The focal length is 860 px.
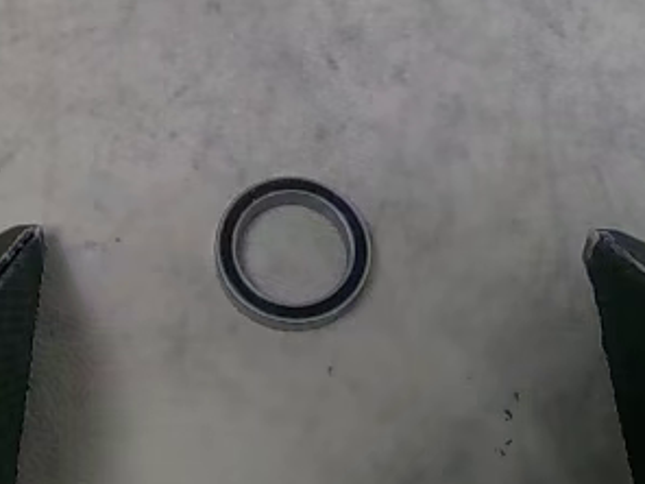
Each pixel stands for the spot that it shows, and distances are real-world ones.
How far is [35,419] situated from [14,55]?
1.96 inches

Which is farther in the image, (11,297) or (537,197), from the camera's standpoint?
(537,197)

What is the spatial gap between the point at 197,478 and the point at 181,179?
0.037 metres

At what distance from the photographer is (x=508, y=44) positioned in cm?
12.7

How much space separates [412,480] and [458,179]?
0.039m

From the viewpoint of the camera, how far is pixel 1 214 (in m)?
0.107

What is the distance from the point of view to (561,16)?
130 mm

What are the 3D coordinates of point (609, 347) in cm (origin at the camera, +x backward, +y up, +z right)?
(-10.6, -1.2, 3.3)

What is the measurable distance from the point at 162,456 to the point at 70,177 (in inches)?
1.45

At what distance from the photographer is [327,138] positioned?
0.387 feet

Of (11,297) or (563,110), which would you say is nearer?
(11,297)

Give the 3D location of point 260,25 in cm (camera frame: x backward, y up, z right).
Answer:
(-12.3, 3.1, -0.9)

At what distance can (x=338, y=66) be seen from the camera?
4.82 inches

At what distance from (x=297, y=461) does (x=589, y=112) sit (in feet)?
0.206

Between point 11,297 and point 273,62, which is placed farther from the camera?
point 273,62

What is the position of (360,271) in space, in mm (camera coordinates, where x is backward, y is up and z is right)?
(-110, -3, 5)

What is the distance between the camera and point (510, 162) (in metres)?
0.120

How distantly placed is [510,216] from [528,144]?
11 millimetres

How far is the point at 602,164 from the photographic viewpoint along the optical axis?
0.399ft

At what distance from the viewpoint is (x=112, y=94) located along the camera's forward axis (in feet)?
0.379

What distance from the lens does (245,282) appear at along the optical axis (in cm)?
10.8
